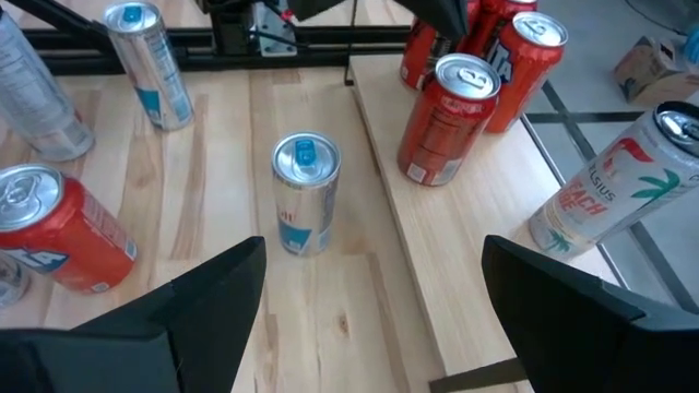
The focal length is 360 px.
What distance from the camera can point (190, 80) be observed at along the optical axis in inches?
18.97

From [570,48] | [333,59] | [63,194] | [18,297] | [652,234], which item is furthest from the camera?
[570,48]

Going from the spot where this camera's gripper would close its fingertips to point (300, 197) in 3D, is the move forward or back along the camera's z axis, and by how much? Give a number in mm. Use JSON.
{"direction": "forward", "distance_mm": 158}

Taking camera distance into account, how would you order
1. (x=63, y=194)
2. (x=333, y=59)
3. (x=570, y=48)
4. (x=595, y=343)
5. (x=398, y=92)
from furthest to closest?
(x=570, y=48) > (x=333, y=59) > (x=398, y=92) > (x=63, y=194) > (x=595, y=343)

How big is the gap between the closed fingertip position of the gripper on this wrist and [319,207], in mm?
179

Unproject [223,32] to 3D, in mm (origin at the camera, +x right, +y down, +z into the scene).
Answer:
(-162, -210, 462)

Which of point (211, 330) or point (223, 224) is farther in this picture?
point (223, 224)

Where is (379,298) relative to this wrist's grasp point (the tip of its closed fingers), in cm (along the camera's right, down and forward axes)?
(2.1, 8.5, 24.0)

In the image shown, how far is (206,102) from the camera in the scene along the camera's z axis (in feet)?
1.523

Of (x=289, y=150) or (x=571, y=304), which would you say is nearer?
(x=571, y=304)

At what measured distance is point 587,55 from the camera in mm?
2100

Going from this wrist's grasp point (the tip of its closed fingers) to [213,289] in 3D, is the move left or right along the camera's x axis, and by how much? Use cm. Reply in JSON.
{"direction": "left", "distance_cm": 3.8}

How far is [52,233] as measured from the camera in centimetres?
23.9

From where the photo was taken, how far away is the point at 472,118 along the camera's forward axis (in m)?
0.285

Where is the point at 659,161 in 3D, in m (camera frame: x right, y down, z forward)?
(0.203, -0.021, 0.228)

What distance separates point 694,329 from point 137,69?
1.406 feet

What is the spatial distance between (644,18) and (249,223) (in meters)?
3.207

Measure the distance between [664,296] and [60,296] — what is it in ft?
5.871

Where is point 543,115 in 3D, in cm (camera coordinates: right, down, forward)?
(98.6, -39.1, 177.2)

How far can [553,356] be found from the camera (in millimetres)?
76

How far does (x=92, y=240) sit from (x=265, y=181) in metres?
0.179

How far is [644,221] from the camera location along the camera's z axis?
1506 millimetres

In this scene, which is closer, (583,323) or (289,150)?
(583,323)

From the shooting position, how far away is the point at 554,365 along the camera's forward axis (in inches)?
2.99

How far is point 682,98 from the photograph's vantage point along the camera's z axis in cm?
181.7

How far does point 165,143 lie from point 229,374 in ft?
1.315

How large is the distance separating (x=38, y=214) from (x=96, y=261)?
65mm
